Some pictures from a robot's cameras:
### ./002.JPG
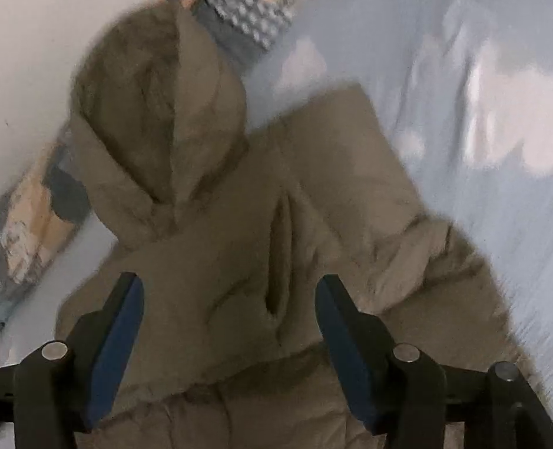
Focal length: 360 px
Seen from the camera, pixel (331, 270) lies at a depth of 0.242 metres.
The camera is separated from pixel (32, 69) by 0.851 metres.
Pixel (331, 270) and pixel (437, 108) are 0.170 metres apart.
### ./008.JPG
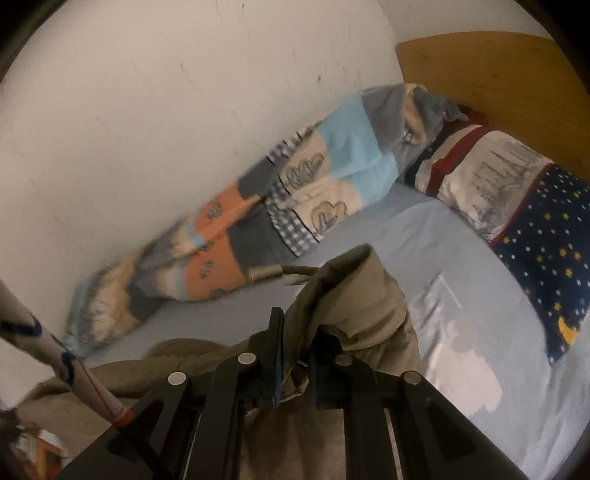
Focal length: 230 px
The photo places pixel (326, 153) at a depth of 0.486 metres.
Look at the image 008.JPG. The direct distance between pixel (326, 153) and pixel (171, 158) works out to 0.658 metres.
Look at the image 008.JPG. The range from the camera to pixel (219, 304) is 0.545 metres.
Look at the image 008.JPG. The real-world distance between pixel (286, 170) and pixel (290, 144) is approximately 0.073 metres.
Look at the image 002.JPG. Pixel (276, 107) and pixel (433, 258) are 0.309 metres apart.
